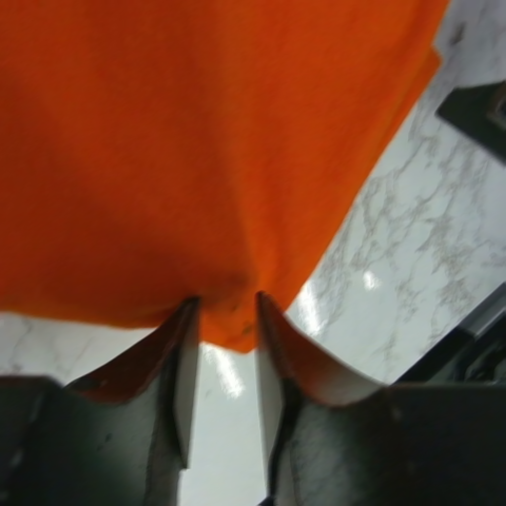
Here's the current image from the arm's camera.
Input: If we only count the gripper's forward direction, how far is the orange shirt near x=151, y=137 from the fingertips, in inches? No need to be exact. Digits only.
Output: 1
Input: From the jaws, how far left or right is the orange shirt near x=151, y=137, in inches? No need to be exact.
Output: left 1
